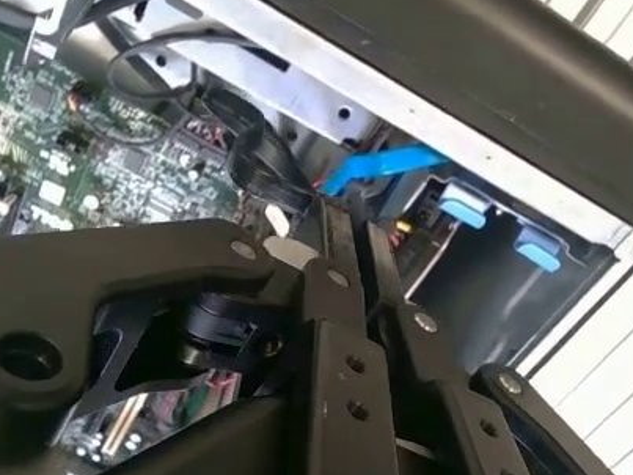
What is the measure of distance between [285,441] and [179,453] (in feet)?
0.05

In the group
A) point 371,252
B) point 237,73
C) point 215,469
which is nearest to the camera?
point 215,469

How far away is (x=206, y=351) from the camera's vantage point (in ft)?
0.36

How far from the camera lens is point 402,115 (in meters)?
0.18

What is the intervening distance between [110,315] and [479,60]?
0.13 m

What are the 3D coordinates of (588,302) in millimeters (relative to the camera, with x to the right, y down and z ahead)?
(94, 23, 212)

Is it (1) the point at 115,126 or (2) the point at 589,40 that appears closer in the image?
(2) the point at 589,40

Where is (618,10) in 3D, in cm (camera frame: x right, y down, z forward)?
(15.5, -11.6, 31.9)

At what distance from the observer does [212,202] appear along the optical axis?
1.200 feet

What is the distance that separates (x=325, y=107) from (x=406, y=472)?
0.624 ft

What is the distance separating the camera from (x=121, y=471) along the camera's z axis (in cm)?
6.9

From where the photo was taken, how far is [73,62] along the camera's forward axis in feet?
1.13

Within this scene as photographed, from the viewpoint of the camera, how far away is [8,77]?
0.34 meters

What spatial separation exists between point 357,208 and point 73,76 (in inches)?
9.38

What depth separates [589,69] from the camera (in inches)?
7.00

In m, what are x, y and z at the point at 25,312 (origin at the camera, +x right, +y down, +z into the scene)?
(-0.035, 0.009, 0.074)

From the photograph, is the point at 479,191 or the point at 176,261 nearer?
the point at 176,261

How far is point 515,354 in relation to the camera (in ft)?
0.77

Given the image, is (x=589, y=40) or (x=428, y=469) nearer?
(x=428, y=469)

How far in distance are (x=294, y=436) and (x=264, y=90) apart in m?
0.20

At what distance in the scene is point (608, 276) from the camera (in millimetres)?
206

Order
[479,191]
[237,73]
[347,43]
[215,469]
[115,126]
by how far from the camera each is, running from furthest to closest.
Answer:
[115,126] → [237,73] → [479,191] → [347,43] → [215,469]

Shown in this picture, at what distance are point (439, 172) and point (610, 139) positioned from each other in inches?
2.08
